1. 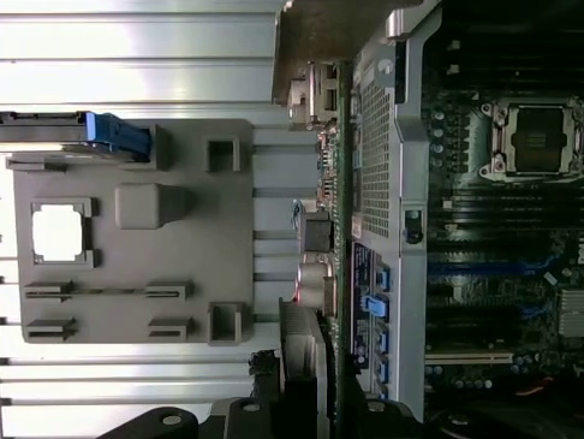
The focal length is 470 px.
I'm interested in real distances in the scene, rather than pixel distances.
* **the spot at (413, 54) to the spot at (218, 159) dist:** 18.5 centimetres
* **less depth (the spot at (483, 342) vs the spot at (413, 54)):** the spot at (413, 54)
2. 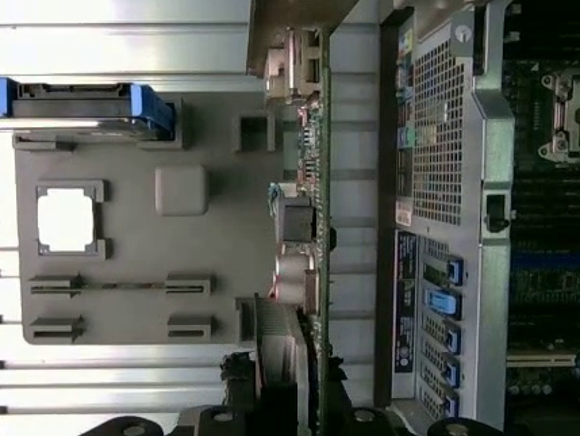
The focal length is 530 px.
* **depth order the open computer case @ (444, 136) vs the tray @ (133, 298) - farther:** the tray
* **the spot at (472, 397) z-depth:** 29.8 centimetres
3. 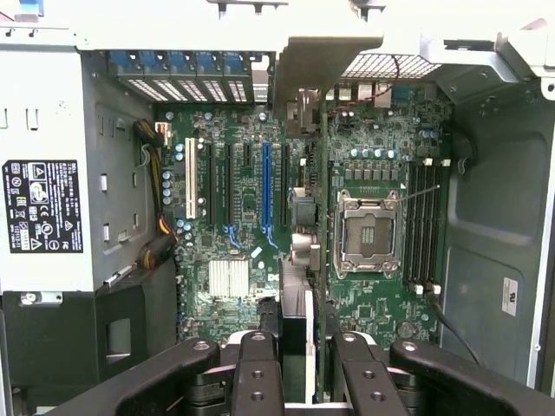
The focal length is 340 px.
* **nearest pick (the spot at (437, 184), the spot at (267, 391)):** the spot at (267, 391)
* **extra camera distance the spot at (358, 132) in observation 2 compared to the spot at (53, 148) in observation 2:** 6.0 centimetres
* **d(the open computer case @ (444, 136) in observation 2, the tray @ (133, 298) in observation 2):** 27.1 centimetres
